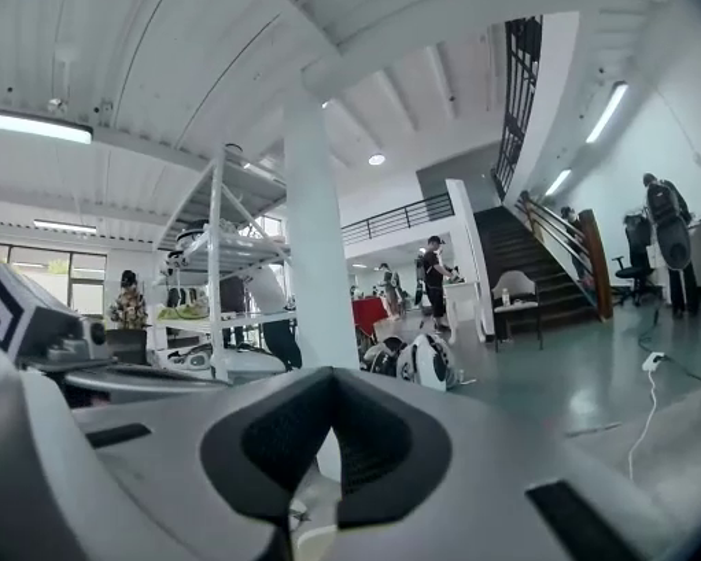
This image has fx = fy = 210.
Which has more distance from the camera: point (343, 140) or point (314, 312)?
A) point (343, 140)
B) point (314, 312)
A
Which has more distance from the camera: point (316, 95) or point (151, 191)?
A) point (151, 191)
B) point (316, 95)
A
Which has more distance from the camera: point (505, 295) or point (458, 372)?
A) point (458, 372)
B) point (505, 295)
B
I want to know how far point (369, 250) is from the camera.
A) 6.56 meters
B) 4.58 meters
A
